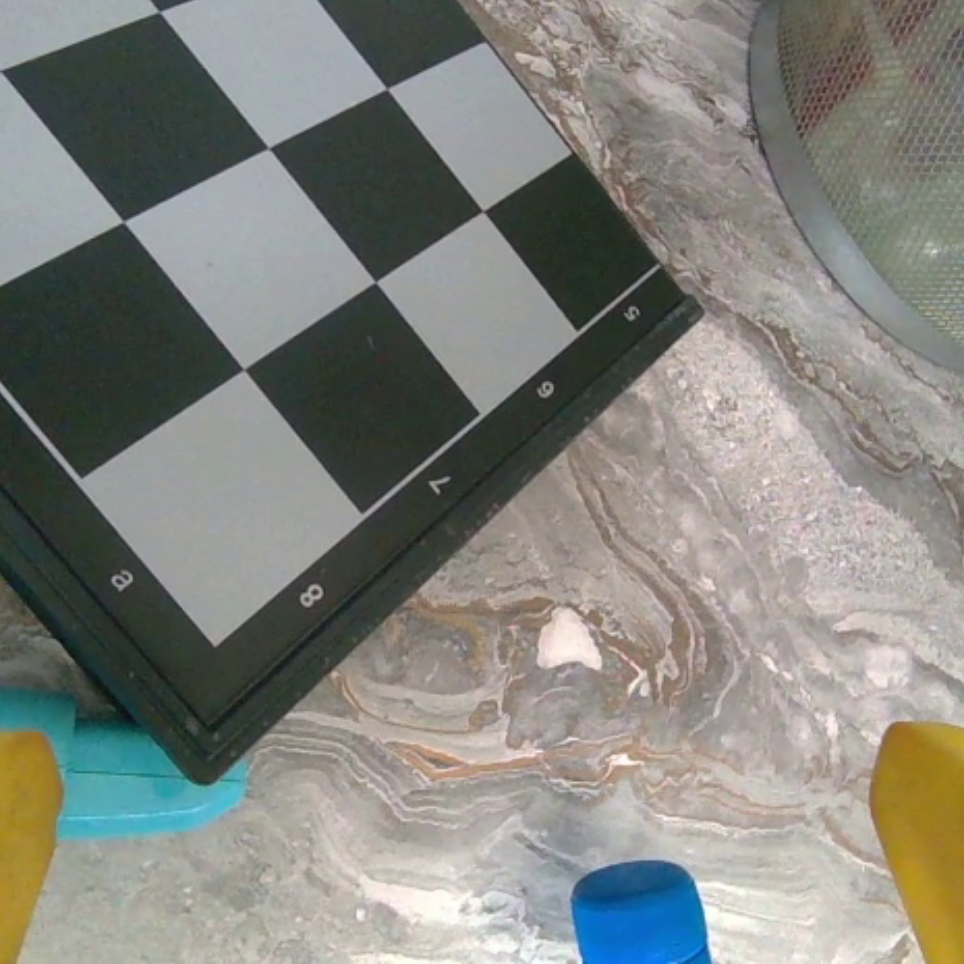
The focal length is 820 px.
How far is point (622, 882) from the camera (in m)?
0.192
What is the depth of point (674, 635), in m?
0.250
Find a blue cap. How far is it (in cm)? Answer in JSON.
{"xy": [643, 911], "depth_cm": 18.1}
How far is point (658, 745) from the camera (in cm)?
23.8
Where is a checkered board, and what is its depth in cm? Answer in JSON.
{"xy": [191, 280], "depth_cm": 17.2}
